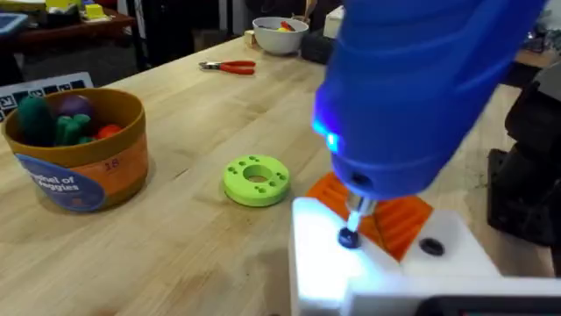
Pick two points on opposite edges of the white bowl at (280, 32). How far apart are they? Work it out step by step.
Real size ≈ 13.0 cm
Opposite edges: (254, 36), (303, 36)
Size in pixels = 303 - 254 = 49 px
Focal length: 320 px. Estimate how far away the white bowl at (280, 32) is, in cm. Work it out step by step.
Distance = focal length × real size / size in pixels = 320 × 13.0 / 49 = 84.9 cm
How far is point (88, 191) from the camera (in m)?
0.349
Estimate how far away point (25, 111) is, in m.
0.329
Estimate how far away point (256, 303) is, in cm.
29.9
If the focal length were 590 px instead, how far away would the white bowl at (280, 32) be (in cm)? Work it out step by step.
Distance = focal length × real size / size in pixels = 590 × 13.0 / 49 = 156.5 cm
